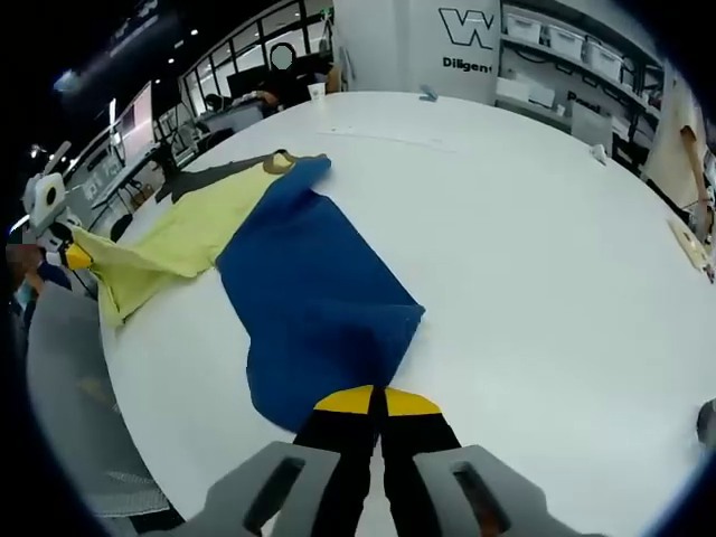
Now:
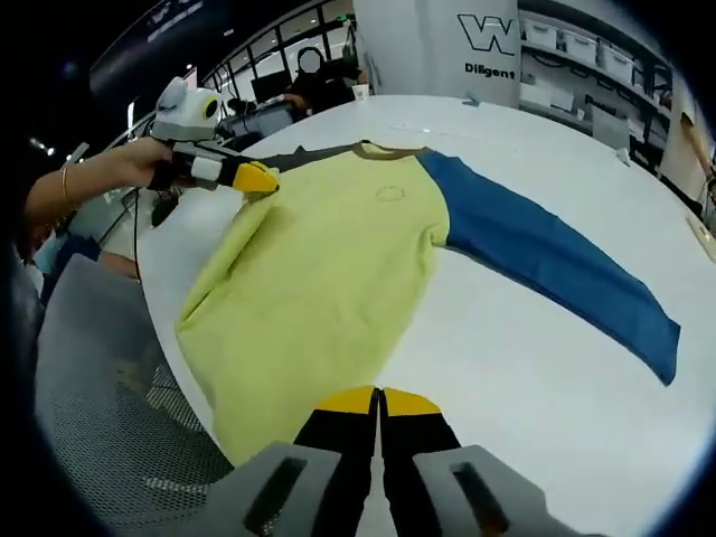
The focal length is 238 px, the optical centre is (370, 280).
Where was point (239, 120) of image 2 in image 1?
[216, 116]
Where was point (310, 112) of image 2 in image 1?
[280, 109]
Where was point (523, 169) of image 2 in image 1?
[443, 174]
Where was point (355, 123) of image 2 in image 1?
[292, 129]
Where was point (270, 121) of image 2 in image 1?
[243, 117]
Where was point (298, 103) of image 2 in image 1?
[268, 100]
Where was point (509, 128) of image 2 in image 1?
[457, 124]
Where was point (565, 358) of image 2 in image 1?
hidden
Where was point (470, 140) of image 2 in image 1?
[396, 142]
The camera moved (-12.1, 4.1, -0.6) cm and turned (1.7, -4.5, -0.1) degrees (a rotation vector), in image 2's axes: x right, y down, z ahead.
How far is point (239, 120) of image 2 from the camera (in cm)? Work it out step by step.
In image 1: (216, 116)
Lens distortion: too large to triangulate
Depth by eye ~ 201.6 cm
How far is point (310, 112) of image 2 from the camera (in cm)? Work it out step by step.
In image 1: (280, 109)
Lens distortion: too large to triangulate
Depth by eye ~ 178.0 cm
